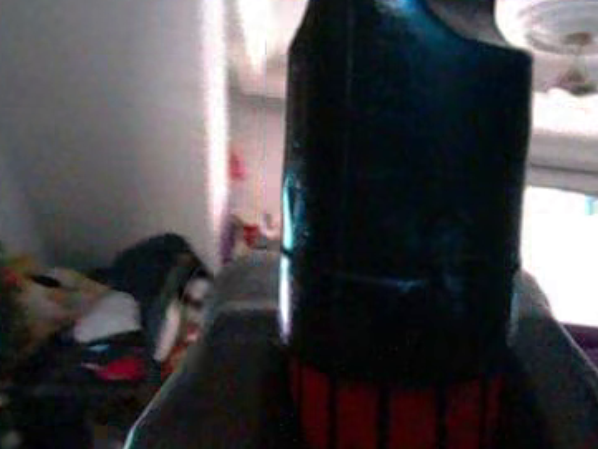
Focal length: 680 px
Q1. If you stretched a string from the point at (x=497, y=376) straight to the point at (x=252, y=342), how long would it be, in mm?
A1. 24 millimetres

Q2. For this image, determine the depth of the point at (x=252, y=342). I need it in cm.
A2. 6.7 centimetres

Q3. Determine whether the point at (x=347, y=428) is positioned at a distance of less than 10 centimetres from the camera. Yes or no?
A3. yes

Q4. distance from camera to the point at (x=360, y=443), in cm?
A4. 6.1 centimetres

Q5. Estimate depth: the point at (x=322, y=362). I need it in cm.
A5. 6.1 centimetres

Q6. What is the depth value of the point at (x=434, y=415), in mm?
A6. 60 millimetres

